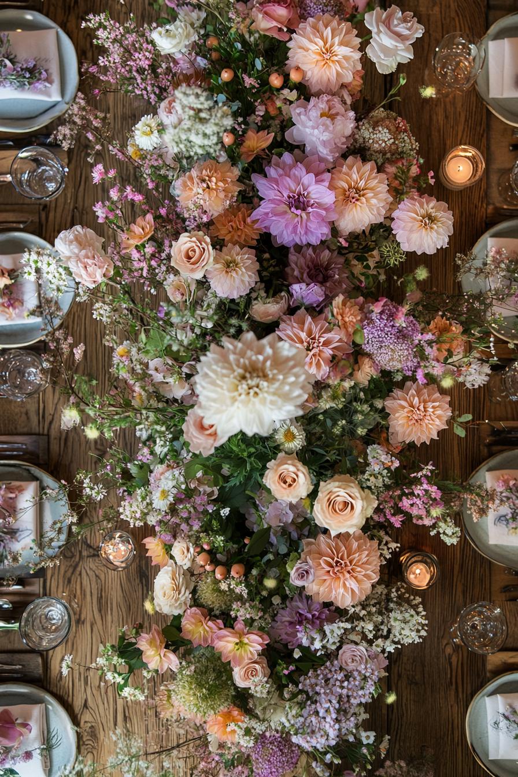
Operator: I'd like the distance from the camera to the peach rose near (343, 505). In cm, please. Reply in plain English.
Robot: Measured from the camera, the peach rose near (343, 505) is 83 cm away.
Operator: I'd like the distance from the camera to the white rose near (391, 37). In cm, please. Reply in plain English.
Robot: Measured from the camera, the white rose near (391, 37) is 89 cm away.
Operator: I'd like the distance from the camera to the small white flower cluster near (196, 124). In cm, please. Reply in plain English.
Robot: Measured from the camera, the small white flower cluster near (196, 124) is 82 cm away.
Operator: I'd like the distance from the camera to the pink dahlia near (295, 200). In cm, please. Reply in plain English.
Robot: Measured from the camera, the pink dahlia near (295, 200) is 88 cm away.
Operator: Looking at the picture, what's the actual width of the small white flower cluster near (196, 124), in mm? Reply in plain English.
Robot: The breadth of the small white flower cluster near (196, 124) is about 78 mm.
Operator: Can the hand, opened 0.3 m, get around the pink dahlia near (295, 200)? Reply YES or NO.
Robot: YES
